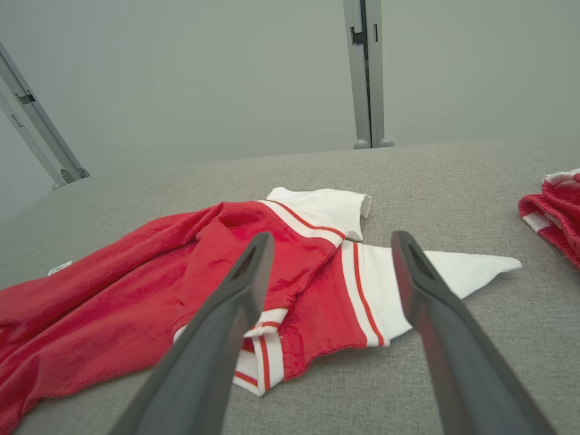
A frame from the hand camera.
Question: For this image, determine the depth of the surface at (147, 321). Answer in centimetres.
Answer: The camera is 23.5 centimetres from the surface at (147, 321).

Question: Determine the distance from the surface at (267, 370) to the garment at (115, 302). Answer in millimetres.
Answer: About 153 millimetres, straight-line.

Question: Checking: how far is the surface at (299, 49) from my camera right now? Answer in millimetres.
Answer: That's 702 millimetres.

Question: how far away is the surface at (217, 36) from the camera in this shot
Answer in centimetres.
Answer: Maybe 73.0 centimetres.

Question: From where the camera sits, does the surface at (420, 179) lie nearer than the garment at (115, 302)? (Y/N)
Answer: N

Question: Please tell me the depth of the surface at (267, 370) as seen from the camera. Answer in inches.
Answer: I'd estimate 7.7 inches.

